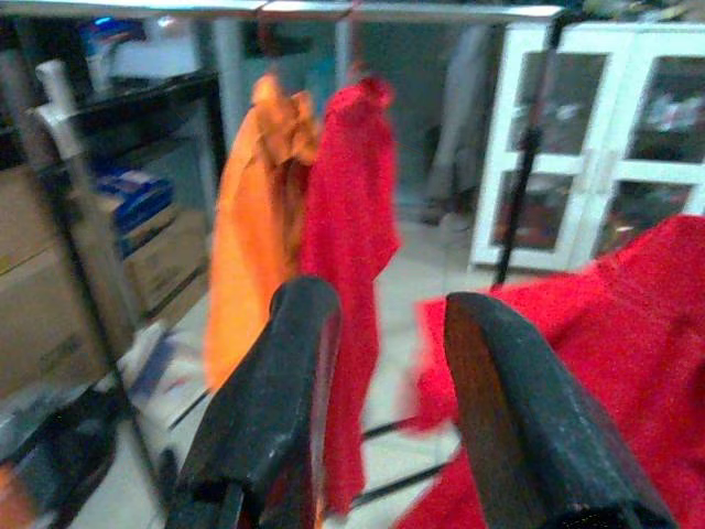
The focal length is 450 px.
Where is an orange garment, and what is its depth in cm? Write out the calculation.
Position in the image: (272, 154)
Opposite edges: (214, 227), (300, 241)
Size in the image = sqrt((300 - 214)^2 + (241 - 227)^2) = 87 px
Actual size: about 9.8 cm
Depth = focal length * actual size / size in the image = 450 * 9.8 / 87 = 50.7 cm
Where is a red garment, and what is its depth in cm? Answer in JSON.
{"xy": [622, 322], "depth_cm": 23.9}
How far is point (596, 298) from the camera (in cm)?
24.4
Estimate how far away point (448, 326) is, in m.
0.10
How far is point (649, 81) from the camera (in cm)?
117.0
